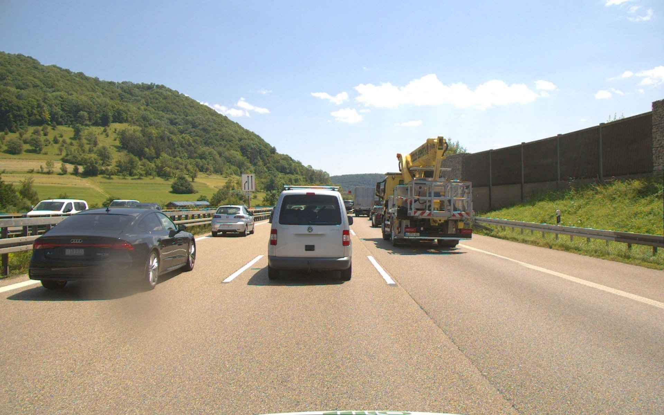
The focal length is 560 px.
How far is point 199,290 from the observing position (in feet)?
32.7

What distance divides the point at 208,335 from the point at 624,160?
2784 centimetres

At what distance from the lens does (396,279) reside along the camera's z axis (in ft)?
38.2

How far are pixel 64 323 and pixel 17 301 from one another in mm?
2193

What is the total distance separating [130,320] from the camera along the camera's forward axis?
751 cm

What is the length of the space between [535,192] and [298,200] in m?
30.0

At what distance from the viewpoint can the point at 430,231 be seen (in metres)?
19.9

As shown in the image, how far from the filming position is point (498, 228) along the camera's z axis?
2906 centimetres

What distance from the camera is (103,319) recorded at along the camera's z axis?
747 cm

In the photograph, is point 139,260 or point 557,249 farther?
point 557,249

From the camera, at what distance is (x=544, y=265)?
14535mm

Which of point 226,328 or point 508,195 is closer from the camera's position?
point 226,328

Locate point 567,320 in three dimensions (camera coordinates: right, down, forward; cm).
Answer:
(310, 150, 754)

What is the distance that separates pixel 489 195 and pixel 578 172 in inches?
502

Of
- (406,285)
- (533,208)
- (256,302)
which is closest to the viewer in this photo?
(256,302)

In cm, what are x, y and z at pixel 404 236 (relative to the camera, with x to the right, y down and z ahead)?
(247, 114, 2043)

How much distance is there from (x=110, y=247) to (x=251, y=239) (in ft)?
51.2

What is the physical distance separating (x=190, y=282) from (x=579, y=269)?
30.7 ft

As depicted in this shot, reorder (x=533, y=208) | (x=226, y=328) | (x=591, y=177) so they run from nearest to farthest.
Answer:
1. (x=226, y=328)
2. (x=591, y=177)
3. (x=533, y=208)

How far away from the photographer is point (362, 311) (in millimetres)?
8111

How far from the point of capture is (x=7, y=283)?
34.9 ft

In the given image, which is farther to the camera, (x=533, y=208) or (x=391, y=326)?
(x=533, y=208)

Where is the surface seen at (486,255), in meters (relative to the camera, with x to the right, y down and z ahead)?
(4.70, 1.54, 17.63)
